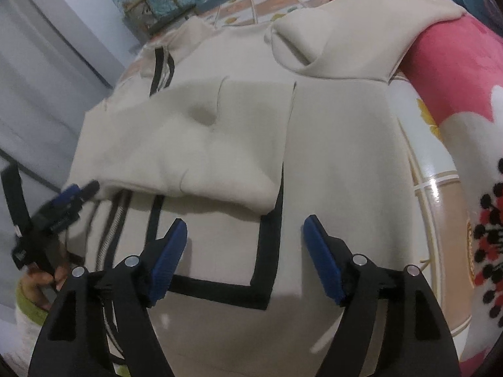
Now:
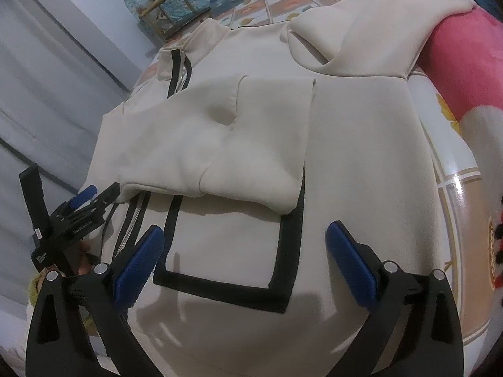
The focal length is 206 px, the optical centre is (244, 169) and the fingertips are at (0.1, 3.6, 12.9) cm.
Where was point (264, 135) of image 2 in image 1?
[244, 137]
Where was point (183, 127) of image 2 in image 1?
[165, 127]
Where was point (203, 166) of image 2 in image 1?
[184, 167]
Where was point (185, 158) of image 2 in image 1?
[167, 158]
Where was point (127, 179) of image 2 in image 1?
[110, 178]
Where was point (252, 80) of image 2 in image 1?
[233, 82]
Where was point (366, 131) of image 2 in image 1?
[344, 133]
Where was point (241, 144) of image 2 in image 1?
[222, 145]
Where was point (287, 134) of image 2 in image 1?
[266, 137]
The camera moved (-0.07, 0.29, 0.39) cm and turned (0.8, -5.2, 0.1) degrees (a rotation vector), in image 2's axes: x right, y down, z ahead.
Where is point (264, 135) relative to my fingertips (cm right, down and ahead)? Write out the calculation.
In image 1: (244, 137)
Lens distortion: small
Corrected for the turn = (244, 137) rotated by (-0.8, 5.2, -0.1) degrees = (263, 140)
Parallax in y = 140 - 135 = 5 px, too small to triangulate
Depth by eye ≈ 14.6 cm
Right of the camera = (x - centre x) × depth / focal length = (264 - 244) × 14.6 / 206 = 1.4 cm
Down from the camera = (y - centre y) × depth / focal length = (135 - 169) × 14.6 / 206 = -2.4 cm
Offset = (right, down, depth) - fingertips = (1.4, -2.4, 14.6) - (0.1, 3.6, 12.9) = (1.3, -6.0, 1.7) cm
If I closed now, would that point be between the fingertips? no
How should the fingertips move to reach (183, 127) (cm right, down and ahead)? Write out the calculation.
In image 1: (165, 127)
Lens distortion: small
Corrected for the turn = (165, 127) rotated by (-0.8, 5.2, -0.1) degrees = (186, 131)
Parallax in y = 131 - 127 = 4 px, too small to triangulate
Depth by eye ≈ 21.9 cm
Right of the camera ≈ -6.8 cm
Down from the camera ≈ -4.7 cm
Offset = (right, down, depth) - fingertips = (-6.8, -4.7, 21.9) - (0.1, 3.6, 12.9) = (-6.9, -8.3, 9.0) cm
If I closed now, would that point be between the fingertips? no
